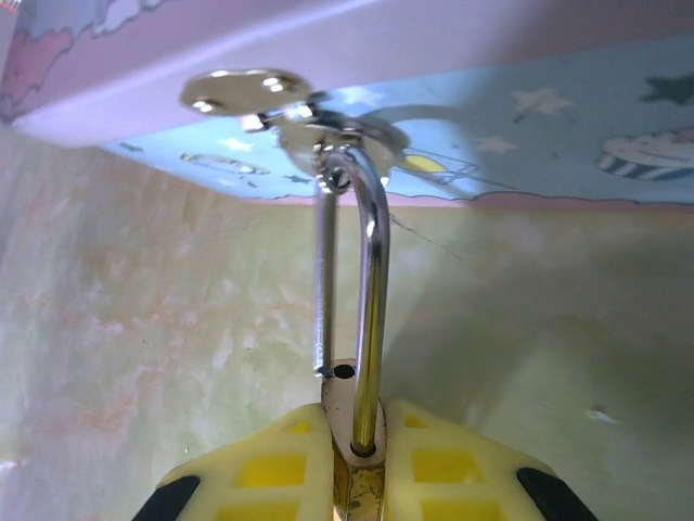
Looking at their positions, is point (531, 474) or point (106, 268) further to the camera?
point (106, 268)

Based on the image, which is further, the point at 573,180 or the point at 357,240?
the point at 357,240

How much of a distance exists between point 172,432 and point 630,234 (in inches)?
6.38

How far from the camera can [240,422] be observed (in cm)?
14.0

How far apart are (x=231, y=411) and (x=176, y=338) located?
4.5cm

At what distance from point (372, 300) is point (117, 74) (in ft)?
0.179

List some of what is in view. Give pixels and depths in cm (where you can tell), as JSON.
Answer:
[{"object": "padlock", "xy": [355, 417], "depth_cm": 7.9}, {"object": "tin", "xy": [521, 130], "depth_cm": 6.3}, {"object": "clasp ring", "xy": [326, 135]}]

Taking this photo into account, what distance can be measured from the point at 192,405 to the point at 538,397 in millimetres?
122

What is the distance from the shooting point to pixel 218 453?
0.071 meters

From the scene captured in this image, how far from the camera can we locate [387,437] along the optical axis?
2.95 inches

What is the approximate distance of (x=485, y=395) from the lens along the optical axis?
0.314 feet

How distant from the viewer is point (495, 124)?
0.063m

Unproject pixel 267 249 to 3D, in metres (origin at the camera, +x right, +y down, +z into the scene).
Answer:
(-0.029, -0.004, 0.147)

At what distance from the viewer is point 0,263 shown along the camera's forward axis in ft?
1.062

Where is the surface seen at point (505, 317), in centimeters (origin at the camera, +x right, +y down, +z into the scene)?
(3.6, 1.3, 9.6)

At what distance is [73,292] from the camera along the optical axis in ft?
0.775

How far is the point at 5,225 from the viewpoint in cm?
33.3

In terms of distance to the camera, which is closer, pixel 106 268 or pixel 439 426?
pixel 439 426
